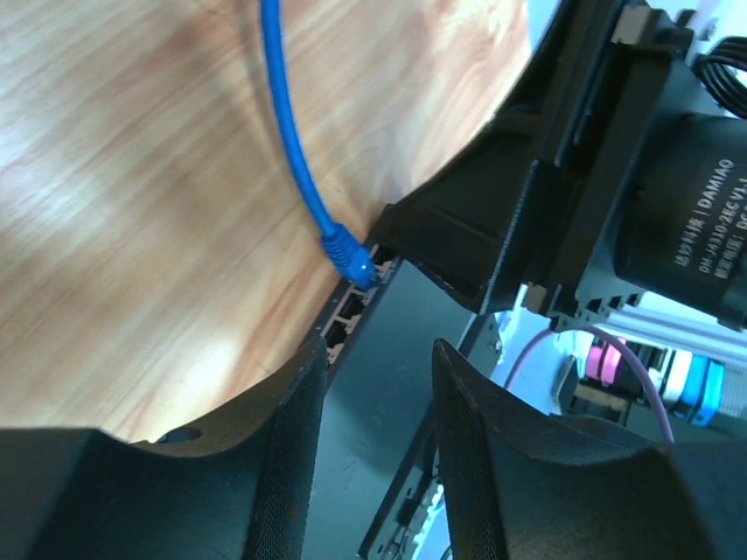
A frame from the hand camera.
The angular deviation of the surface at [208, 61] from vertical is 90°.
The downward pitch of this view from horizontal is 34°.
